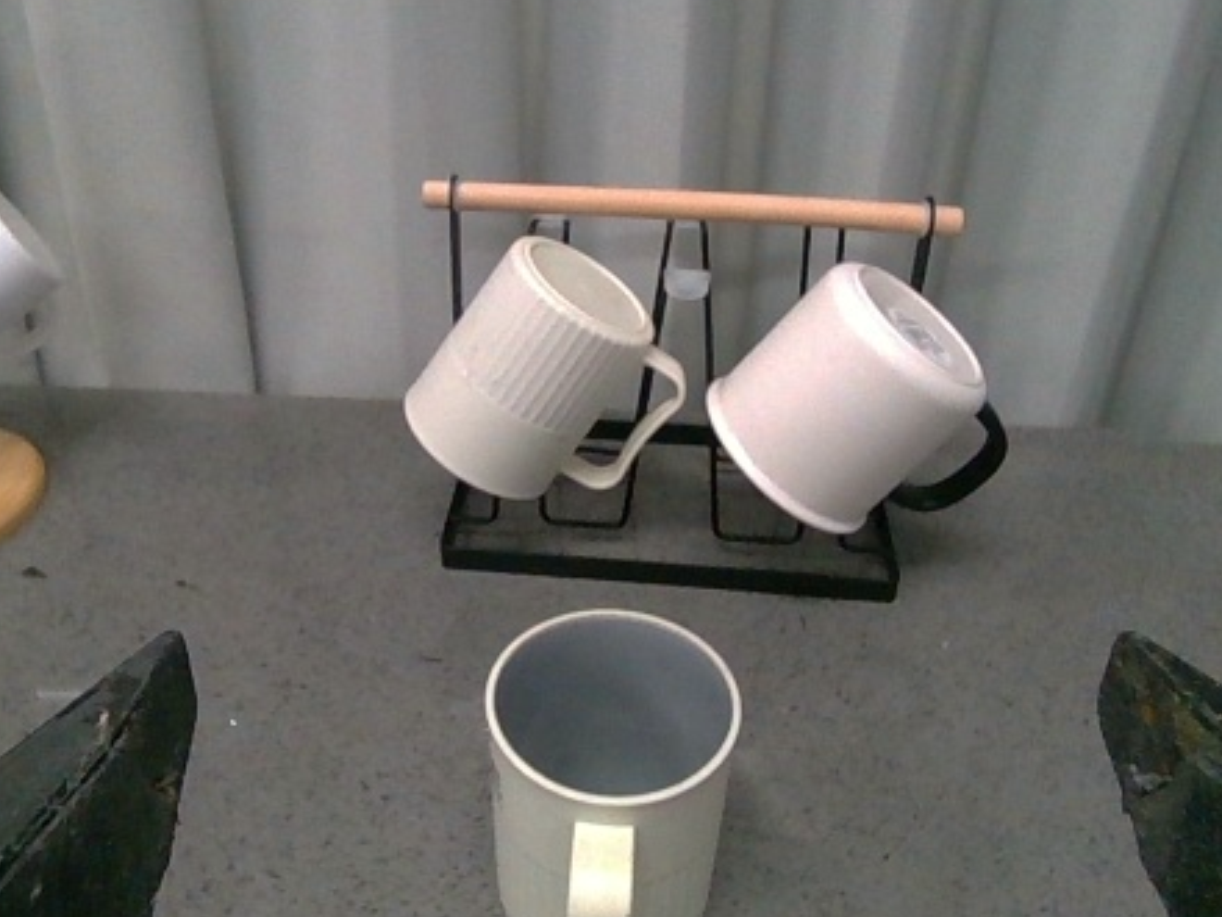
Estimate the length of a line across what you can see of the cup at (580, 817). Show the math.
Real span ≈ 7.2 cm
Edges: (495, 801), (716, 843)
Span in the image = sqrt((716 - 495)^2 + (843 - 801)^2) = 225 px
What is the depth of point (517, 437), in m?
0.491
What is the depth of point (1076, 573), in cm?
55.7
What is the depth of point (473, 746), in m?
0.459
